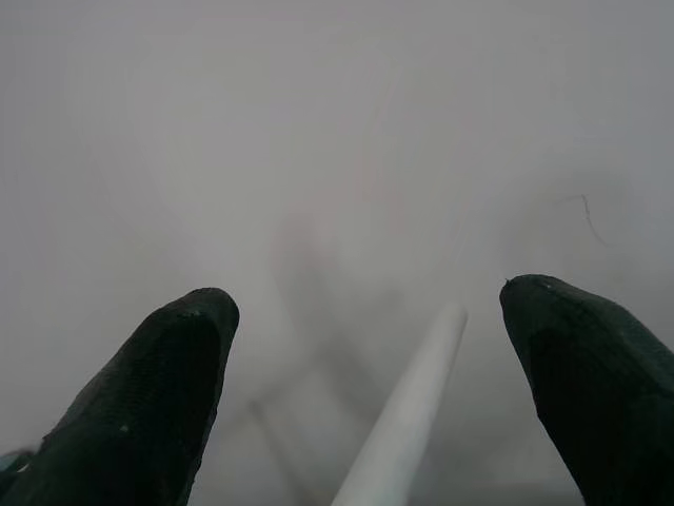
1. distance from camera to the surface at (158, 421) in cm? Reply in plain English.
About 6.4 centimetres.
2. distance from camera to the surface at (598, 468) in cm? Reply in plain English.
The surface at (598, 468) sits about 6.3 centimetres away.
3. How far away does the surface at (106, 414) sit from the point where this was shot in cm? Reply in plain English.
6.0 centimetres, roughly.
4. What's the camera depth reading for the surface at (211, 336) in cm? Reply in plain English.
It's about 8.1 centimetres away.
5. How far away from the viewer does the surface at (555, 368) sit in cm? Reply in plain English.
Looks like 7.5 centimetres.
